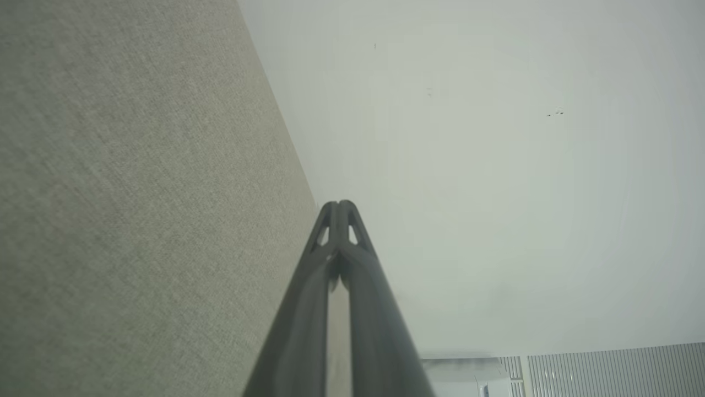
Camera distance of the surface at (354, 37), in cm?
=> About 51.3 cm from the camera.
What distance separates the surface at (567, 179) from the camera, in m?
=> Somewhere near 0.684 m.
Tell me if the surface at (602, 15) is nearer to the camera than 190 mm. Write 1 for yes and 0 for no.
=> 0
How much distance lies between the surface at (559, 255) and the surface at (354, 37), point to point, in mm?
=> It comes to 850 mm.
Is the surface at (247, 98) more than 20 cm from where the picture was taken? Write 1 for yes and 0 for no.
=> 1
